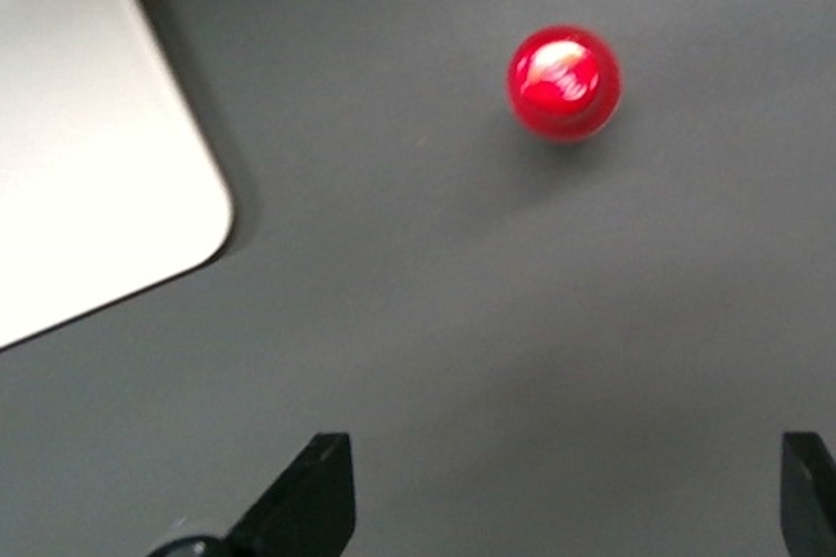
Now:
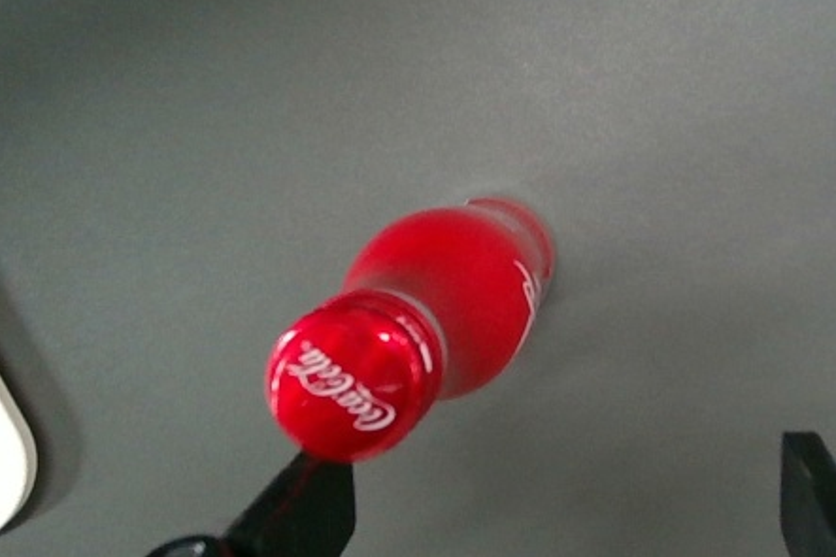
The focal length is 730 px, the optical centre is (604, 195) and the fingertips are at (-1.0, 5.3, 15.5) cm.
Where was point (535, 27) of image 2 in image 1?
out of view
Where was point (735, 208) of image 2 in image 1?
[743, 68]
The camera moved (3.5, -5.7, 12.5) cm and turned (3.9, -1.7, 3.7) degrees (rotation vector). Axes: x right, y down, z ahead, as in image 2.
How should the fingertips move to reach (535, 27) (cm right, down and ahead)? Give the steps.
In image 1: out of view, so can't triangulate
Estimated depth ≈ 30.1 cm
Right of the camera = (x - centre x) · depth / focal length = (535 - 604) · 30.1 / 730 = -2.8 cm
Down from the camera = (y - centre y) · depth / focal length = (27 - 195) · 30.1 / 730 = -6.9 cm
Offset = (right, down, depth) - fingertips = (-2.8, -6.9, 30.1) - (-1.0, 5.3, 15.5) = (-1.8, -12.2, 14.6) cm
Would the fingertips close on that exact spot? no
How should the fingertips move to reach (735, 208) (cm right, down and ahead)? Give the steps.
In image 1: (743, 68)
Lens distortion: small
Without the rotation = (743, 68) rotated by (-3.9, 1.7, -3.7) degrees = (757, 109)
Parallax in y = 109 - 208 = -99 px
Pixels from centre = 109 - 195 = -86 px
Depth = (focal length · move down - pixels from centre · move ahead) / parallax = (730 · (-5.7) - (-86) · 12.5) / (-99) = (-4161 - (-1075)) / (-99) = -3086 / (-99) = 31.2 cm
Right of the camera = (x - centre x) · depth / focal length = (735 - 604) · 31.2 / 730 = 5.6 cm
Down from the camera = (y - centre y) · depth / focal length = (208 - 195) · 31.2 / 730 = 0.6 cm
Offset = (right, down, depth) - fingertips = (5.6, 0.6, 31.2) - (-1.0, 5.3, 15.5) = (6.6, -4.7, 15.7) cm
Would the fingertips close on that exact spot? no
